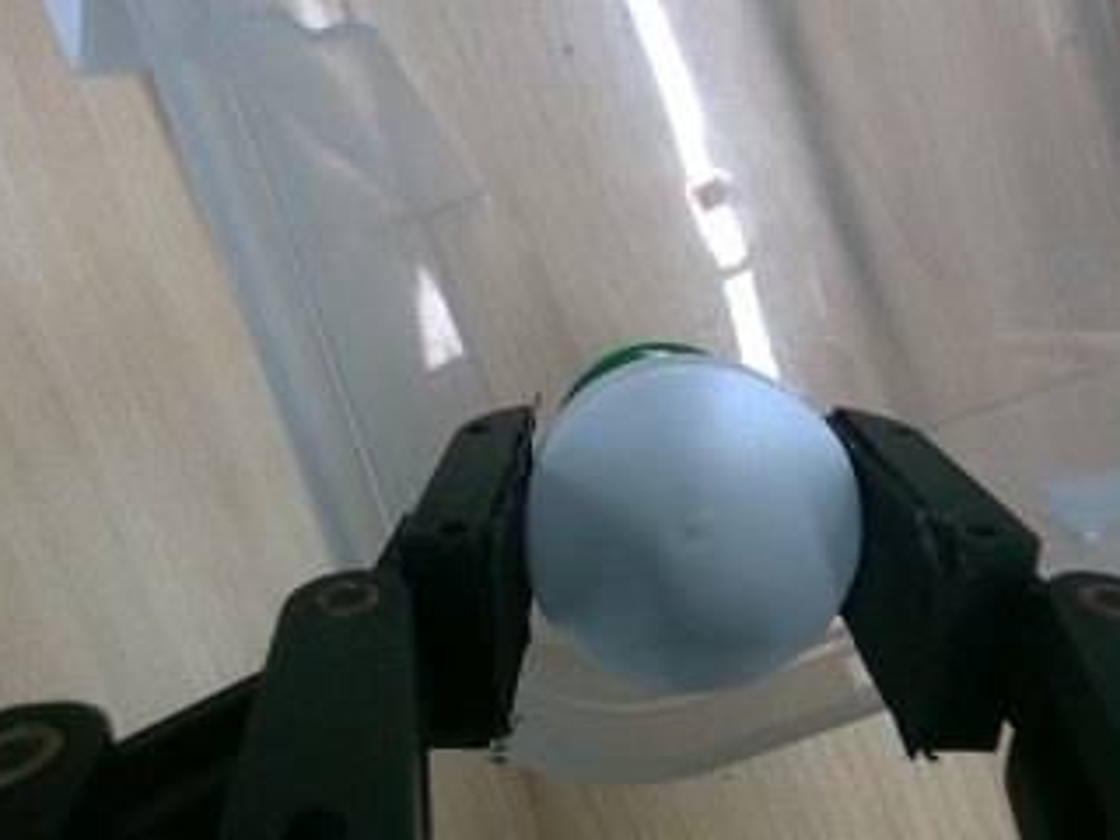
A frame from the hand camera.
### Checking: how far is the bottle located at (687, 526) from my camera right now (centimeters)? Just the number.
8.2

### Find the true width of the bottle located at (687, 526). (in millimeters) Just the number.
37

